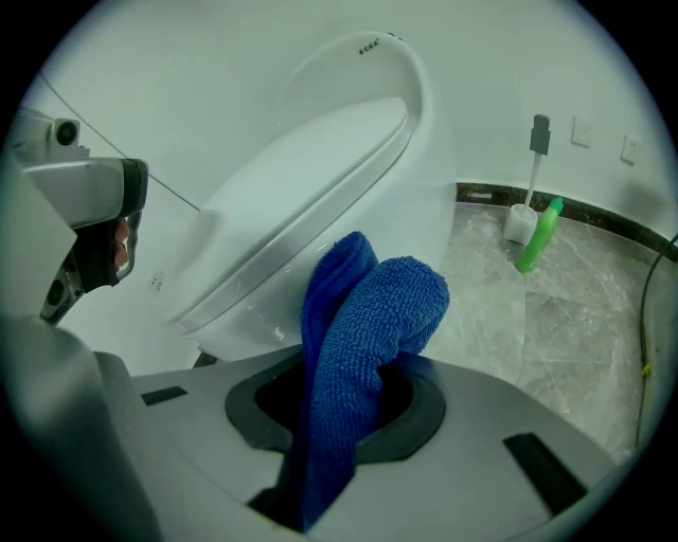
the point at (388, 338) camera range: 7 centimetres
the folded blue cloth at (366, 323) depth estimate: 7 centimetres
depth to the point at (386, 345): 6 centimetres
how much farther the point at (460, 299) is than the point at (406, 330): 32 centimetres
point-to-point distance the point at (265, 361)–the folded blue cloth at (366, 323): 6 centimetres
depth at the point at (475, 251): 45 centimetres
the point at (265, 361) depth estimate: 7 centimetres
